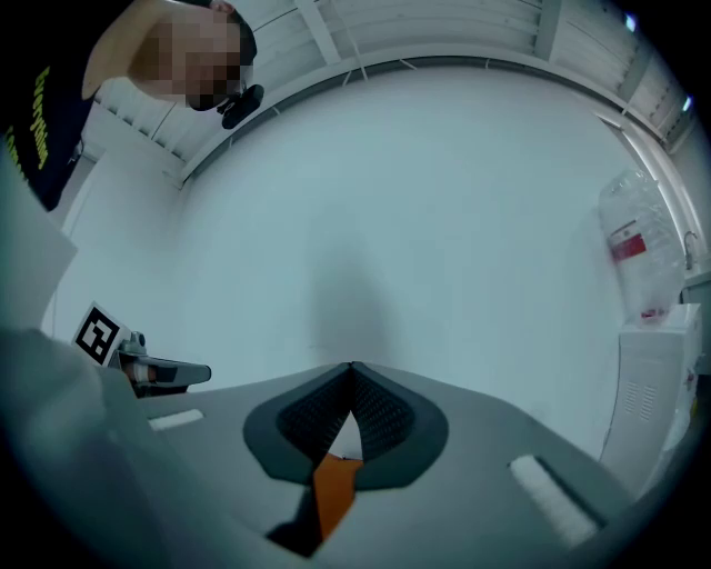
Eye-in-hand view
Prompt: I'd like to know which is nearer the camera: the spot at pixel (x=248, y=365) or the spot at pixel (x=461, y=206).
A: the spot at pixel (x=248, y=365)
B: the spot at pixel (x=461, y=206)
Response: B

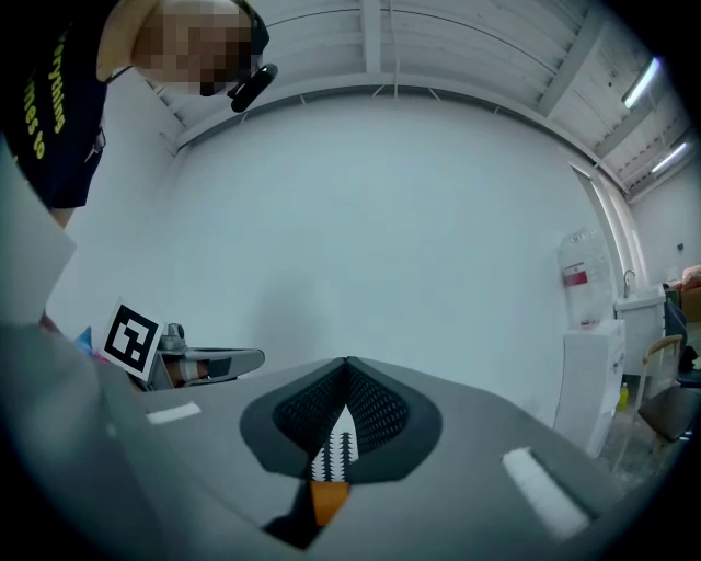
Prompt: I'd like to know which is nearer the camera: the spot at pixel (x=468, y=310) or the spot at pixel (x=449, y=140).
A: the spot at pixel (x=449, y=140)
B: the spot at pixel (x=468, y=310)
Response: B

